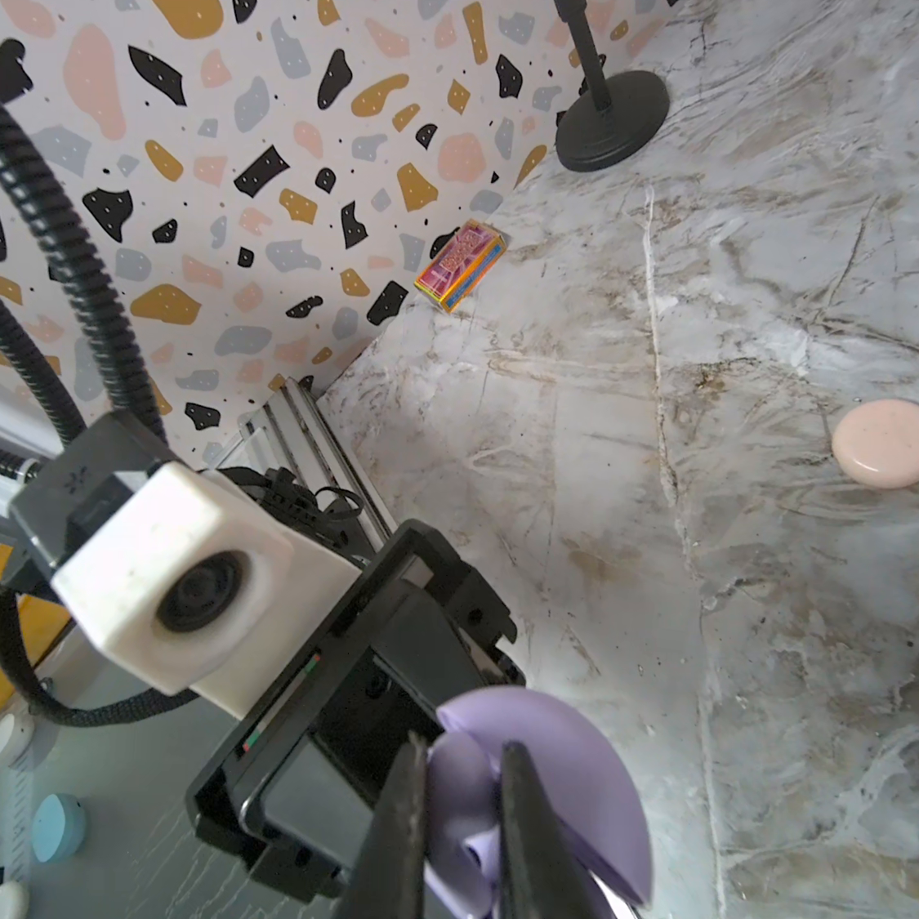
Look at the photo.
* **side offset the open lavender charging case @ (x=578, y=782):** Right 22 mm
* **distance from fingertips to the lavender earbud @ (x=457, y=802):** 5 mm
